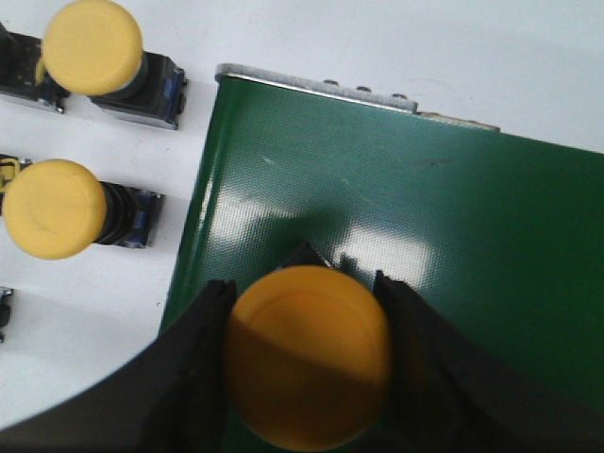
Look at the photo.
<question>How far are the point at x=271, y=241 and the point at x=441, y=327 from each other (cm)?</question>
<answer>Looks like 9.1 centimetres.</answer>
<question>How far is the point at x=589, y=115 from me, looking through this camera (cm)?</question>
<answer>25.0 centimetres.</answer>
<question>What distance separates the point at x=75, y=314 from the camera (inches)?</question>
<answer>Approximately 9.6 inches.</answer>
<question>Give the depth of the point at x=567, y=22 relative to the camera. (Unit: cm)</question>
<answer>That's 25.4 centimetres.</answer>
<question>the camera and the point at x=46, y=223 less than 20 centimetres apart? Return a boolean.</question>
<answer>true</answer>
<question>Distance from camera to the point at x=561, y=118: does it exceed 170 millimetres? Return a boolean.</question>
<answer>true</answer>
